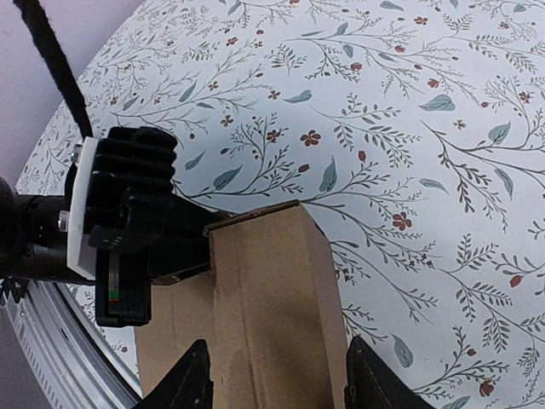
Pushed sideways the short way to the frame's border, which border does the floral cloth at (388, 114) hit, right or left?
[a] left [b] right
b
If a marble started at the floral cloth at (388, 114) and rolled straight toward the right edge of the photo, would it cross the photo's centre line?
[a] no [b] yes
a
